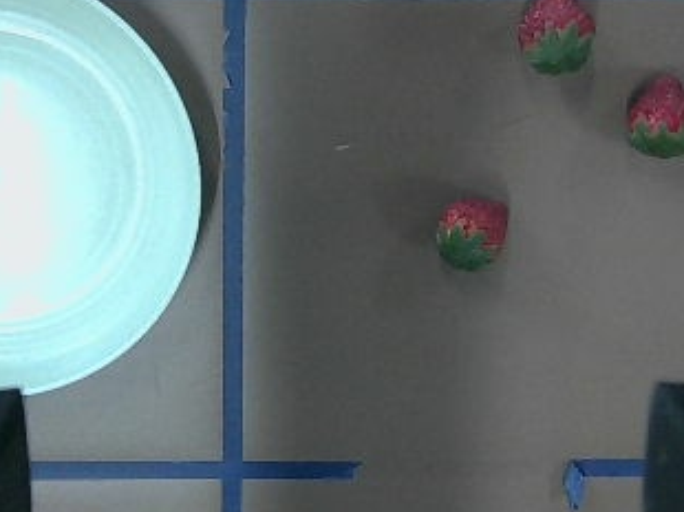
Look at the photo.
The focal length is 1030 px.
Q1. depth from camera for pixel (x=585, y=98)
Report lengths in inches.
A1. Somewhere near 18.6 in.

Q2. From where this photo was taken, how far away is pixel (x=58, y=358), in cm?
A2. Its depth is about 47.1 cm.

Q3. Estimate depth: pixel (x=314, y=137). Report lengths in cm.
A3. The depth is 46.7 cm.

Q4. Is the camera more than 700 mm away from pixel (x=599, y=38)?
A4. nope

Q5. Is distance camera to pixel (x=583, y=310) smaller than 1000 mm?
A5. yep

